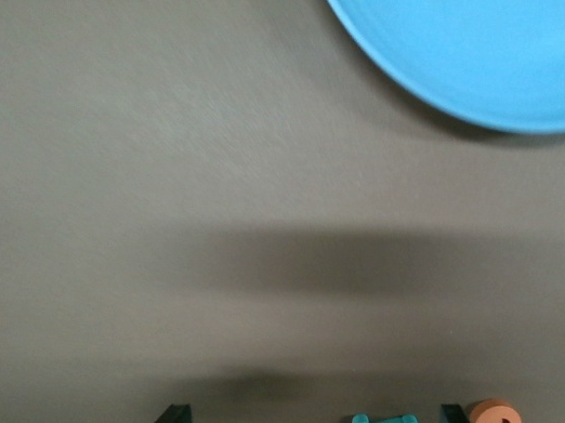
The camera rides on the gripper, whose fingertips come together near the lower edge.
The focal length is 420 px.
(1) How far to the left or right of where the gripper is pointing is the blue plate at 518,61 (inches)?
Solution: 3.5 in right.
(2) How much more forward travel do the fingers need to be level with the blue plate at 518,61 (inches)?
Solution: 1.3 in.
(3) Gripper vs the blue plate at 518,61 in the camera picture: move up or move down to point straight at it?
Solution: Up.
